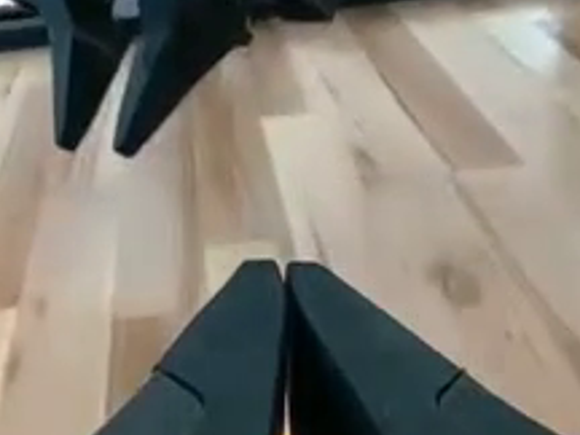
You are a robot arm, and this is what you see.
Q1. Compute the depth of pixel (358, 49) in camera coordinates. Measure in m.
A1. 0.658 m.

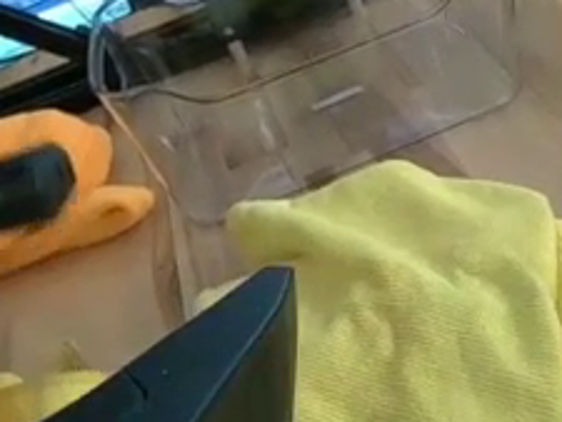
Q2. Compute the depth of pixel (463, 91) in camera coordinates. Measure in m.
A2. 0.500 m.

